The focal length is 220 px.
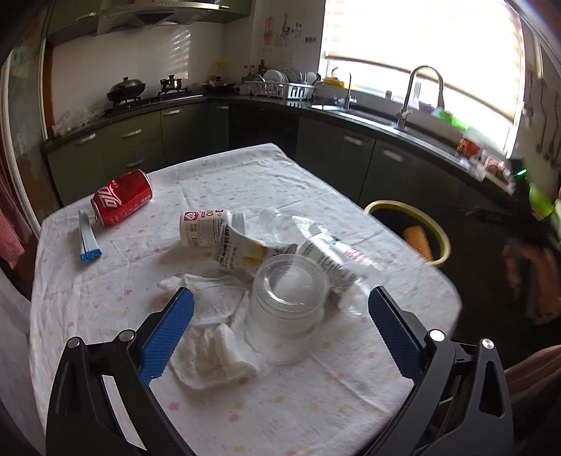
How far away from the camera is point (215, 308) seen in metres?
0.197

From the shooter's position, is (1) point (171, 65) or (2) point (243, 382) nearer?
(2) point (243, 382)

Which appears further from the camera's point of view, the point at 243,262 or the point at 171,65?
the point at 171,65

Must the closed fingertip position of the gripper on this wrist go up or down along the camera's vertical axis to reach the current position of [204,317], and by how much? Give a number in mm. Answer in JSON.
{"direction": "down", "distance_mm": 49}

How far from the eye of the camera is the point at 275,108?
3.359 feet

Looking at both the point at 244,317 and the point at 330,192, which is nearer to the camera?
the point at 244,317

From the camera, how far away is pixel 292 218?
26.3 cm

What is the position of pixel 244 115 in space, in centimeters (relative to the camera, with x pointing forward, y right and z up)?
(120.4, -21.1, 72.2)

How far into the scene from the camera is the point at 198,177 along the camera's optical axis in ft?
1.414

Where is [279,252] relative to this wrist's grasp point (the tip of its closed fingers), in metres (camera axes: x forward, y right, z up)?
(0.092, 0.002, 0.013)

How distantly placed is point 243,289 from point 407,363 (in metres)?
0.188

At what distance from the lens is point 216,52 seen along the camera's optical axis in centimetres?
155.1

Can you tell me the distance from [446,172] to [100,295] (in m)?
0.977

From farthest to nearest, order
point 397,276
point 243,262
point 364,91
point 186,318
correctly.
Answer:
point 364,91 → point 397,276 → point 243,262 → point 186,318

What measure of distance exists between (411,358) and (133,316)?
0.249 meters

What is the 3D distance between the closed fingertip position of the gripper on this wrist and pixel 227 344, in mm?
77

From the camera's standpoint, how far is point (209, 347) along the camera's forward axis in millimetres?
166

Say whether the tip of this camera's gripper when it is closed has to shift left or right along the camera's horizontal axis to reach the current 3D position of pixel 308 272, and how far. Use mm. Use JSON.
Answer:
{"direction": "right", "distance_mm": 24}

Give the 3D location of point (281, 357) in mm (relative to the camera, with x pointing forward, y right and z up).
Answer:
(178, 3, -119)

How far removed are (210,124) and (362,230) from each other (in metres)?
1.556

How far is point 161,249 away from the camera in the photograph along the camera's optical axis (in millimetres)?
267

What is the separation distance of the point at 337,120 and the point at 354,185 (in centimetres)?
30.3

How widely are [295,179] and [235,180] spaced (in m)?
0.126

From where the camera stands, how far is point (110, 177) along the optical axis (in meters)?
1.112

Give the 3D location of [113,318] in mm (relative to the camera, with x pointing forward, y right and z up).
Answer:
(176, -187, -99)

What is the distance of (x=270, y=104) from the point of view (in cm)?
103.2

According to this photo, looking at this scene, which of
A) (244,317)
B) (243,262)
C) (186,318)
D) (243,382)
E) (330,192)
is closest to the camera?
(186,318)
